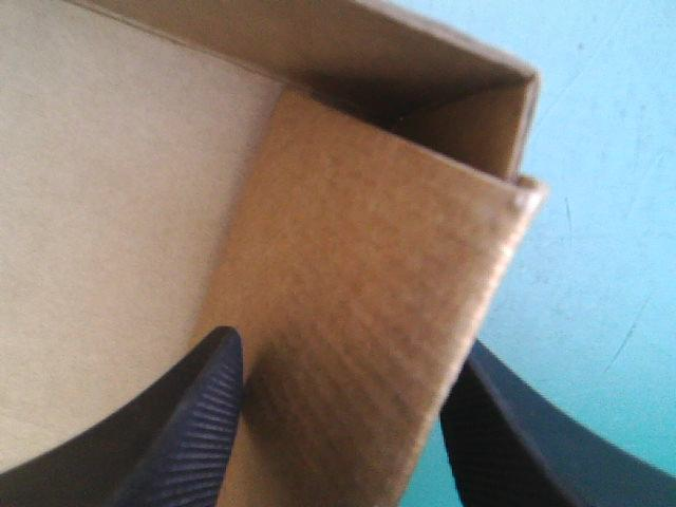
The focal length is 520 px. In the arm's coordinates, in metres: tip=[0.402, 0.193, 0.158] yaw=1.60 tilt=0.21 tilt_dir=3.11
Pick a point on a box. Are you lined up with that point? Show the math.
Box: pixel (289, 171)
Where the gripper would land: (342, 366)
Gap right in the image ≈ -0.015 m
Gap up in the image ≈ 0.044 m
Image right, in the arm's axes = (cos(yaw), sin(yaw)) = (cos(1.60), sin(1.60)) = (-0.029, 1.000)
Image up, in the arm's axes = (-sin(yaw), cos(yaw)) = (-1.000, -0.029)
Move = gap right × image right + gap up × image up = -0.015 × (-0.029, 1.000) + 0.044 × (-1.000, -0.029) = (-0.044, -0.016) m
Goal = tip + move = (0.402, 0.193) + (-0.044, -0.016) = (0.358, 0.177) m
Distance to move = √((-0.044)² + (-0.016)²) = 0.047 m
Lined up (within 0.02 m)? 0.047 ≥ 0.02, so no
